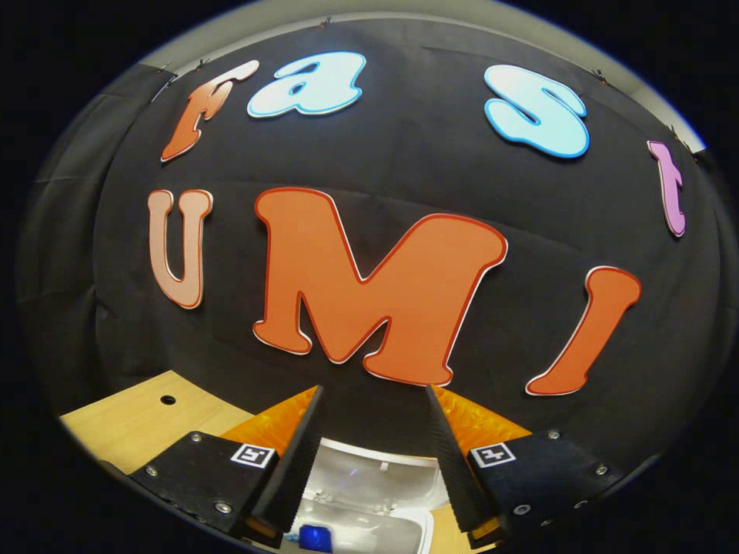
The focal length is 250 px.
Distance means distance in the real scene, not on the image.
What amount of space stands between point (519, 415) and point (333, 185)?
549 millimetres

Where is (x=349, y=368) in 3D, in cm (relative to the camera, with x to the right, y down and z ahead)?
(-3.3, 16.3, 36.1)

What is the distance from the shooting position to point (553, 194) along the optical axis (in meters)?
0.237

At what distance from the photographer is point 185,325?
0.450 m

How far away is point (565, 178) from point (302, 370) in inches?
21.10

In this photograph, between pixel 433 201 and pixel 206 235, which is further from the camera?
pixel 206 235

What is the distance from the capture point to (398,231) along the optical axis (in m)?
0.284

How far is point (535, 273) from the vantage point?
0.868ft

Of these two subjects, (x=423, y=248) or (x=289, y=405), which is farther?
(x=423, y=248)

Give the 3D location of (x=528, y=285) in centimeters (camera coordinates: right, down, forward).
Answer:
(20.5, 1.0, 27.1)

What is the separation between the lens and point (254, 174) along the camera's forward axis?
30.8 centimetres

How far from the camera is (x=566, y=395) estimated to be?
30.4 cm

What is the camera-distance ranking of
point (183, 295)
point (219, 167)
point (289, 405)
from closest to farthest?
1. point (289, 405)
2. point (219, 167)
3. point (183, 295)

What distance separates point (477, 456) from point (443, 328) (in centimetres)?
25.2

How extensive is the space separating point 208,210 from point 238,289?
0.162 meters

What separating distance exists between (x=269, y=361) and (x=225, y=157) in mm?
418

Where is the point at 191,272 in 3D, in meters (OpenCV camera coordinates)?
(-0.348, -0.013, 0.389)

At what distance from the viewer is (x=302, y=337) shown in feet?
1.173

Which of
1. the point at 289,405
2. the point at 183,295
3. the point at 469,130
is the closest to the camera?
the point at 289,405

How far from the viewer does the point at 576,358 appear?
0.279 m

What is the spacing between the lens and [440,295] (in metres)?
0.290

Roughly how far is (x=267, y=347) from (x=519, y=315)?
407 millimetres
